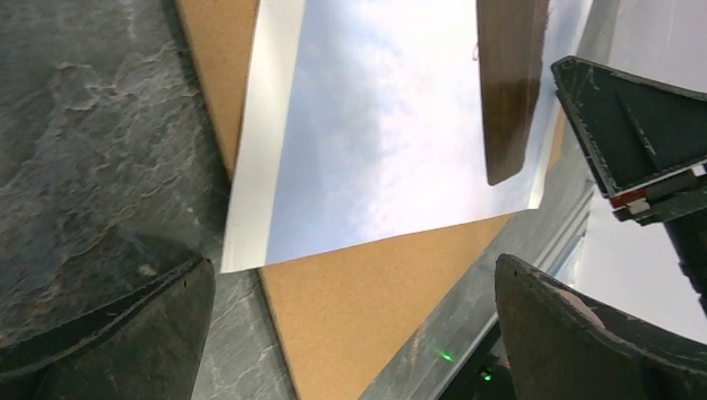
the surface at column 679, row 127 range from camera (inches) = 9
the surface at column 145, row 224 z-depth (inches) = 5
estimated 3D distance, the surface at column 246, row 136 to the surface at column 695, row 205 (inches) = 9
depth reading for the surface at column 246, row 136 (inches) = 6
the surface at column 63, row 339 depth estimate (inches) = 3
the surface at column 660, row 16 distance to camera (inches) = 18
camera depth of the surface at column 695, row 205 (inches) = 10
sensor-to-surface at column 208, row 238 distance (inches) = 6
